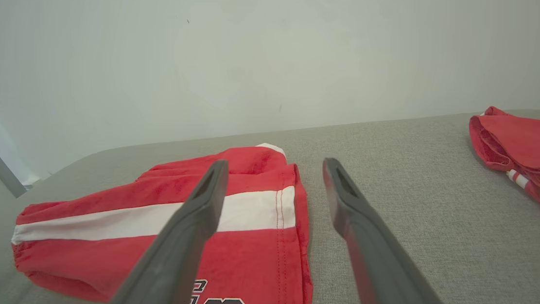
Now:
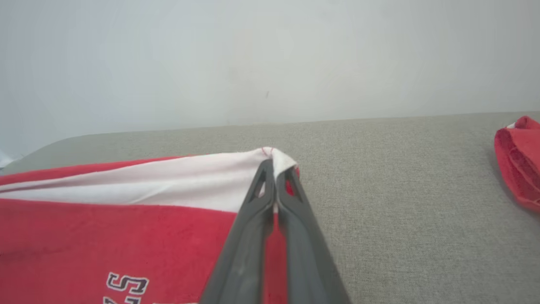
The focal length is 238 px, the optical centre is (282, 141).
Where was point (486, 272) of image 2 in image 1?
[462, 209]
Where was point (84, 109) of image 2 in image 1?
[117, 128]
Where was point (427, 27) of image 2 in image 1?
[414, 47]
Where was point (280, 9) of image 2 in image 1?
[291, 38]
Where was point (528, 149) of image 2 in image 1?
[492, 127]
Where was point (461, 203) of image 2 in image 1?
[443, 169]
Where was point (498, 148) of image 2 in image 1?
[472, 131]
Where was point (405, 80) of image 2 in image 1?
[399, 91]
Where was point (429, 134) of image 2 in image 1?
[419, 128]
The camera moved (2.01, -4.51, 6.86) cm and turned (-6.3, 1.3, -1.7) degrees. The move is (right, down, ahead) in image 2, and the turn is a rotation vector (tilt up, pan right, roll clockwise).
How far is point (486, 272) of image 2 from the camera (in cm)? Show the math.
Same point in image 1: (462, 209)
Lens distortion: too large to triangulate
Depth ≈ 15.3 cm
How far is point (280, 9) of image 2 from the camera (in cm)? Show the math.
Same point in image 1: (291, 38)
Lens distortion: small
Without the rotation = (291, 38) rotated by (6.3, -1.3, 1.7) degrees = (290, 6)
Disparity in x = 290 − 280 = 10 px
Pixels from centre = 290 − 282 = 8 px
Depth = (focal length × move right − pixels from centre × move ahead) ÷ disparity = (238 × 2.01 − 8 × 6.86) ÷ 10 = (478.38 − 54.88) ÷ 10 = 423.5 ÷ 10 = 42.4 cm
